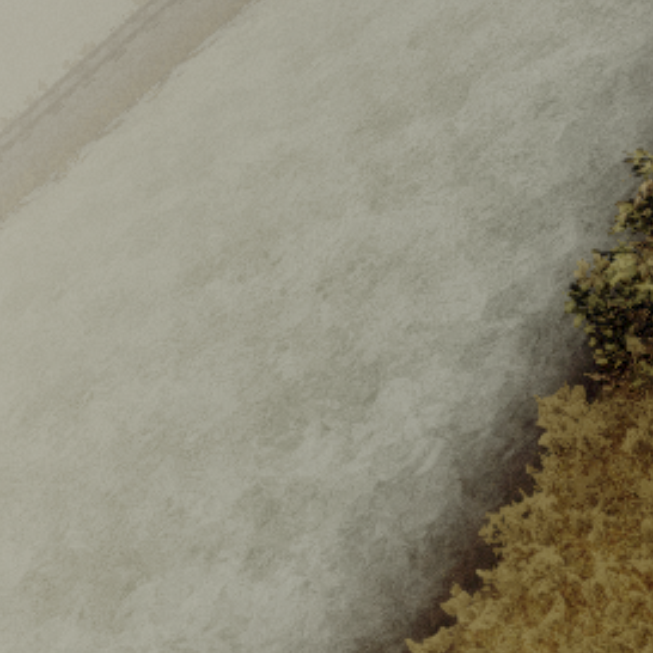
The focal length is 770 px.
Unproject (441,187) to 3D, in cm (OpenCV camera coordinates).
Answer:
(210, -254, 1430)

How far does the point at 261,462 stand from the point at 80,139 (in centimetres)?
1664

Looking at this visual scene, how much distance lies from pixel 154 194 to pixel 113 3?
17859 mm

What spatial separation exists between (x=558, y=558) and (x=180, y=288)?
1117 centimetres

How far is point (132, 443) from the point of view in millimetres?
14677

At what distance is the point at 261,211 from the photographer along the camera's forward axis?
1725cm

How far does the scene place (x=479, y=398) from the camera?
35.7 feet

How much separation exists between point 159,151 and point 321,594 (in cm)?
1551

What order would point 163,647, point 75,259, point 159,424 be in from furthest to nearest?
point 75,259, point 159,424, point 163,647

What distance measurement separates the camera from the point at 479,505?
32.1 feet

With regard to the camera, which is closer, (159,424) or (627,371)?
(627,371)

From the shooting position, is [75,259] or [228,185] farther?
[75,259]

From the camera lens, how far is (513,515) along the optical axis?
883 cm

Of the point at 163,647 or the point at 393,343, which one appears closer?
the point at 163,647

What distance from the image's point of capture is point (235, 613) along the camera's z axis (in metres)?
10.9

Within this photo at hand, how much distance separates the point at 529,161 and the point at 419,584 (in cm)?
755

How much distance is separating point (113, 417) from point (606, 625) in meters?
10.5

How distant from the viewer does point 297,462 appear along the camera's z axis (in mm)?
12093

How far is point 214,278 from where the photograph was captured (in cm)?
1664

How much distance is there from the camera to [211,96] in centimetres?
2253

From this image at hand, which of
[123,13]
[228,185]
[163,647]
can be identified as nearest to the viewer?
[163,647]

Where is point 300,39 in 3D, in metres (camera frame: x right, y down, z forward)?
(-0.76, -7.95, 21.54)

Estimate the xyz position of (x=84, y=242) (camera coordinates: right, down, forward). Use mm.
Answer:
(-6794, -2317, 21319)
